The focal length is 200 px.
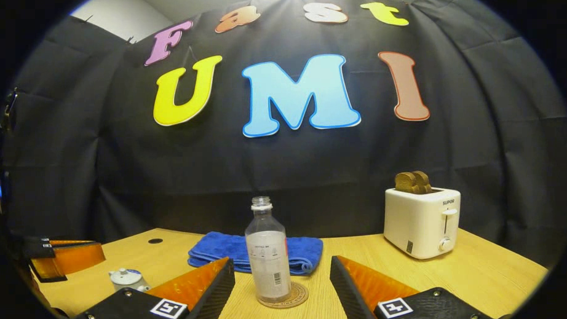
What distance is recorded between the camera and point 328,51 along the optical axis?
558 mm

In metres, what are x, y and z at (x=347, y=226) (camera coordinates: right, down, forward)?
(0.193, 0.224, 0.533)

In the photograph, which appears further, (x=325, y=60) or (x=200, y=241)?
(x=325, y=60)

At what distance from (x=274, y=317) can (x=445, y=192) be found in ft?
1.323

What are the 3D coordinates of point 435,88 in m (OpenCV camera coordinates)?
(0.506, -0.290, 0.473)

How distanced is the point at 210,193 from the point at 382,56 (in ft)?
2.568

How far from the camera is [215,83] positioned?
0.625 m

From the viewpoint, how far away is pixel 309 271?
0.309 metres

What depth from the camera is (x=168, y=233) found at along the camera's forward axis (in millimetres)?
625

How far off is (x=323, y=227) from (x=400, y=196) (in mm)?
256

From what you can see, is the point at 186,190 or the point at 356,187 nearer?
the point at 356,187

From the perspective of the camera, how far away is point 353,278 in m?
0.095

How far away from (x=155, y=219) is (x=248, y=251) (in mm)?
651

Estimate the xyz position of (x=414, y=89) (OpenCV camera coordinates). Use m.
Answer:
(0.417, -0.267, 0.491)

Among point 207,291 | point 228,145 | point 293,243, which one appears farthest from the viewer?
point 228,145

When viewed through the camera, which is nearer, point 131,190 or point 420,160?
point 420,160

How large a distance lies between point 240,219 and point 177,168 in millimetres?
310

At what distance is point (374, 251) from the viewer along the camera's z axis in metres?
0.398

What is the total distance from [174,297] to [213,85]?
0.707m

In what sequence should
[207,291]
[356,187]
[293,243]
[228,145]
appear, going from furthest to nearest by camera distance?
[228,145] > [356,187] > [293,243] > [207,291]

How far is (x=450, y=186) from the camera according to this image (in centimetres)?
45.8

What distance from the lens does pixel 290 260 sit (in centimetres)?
34.0

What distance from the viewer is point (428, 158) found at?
0.482 meters
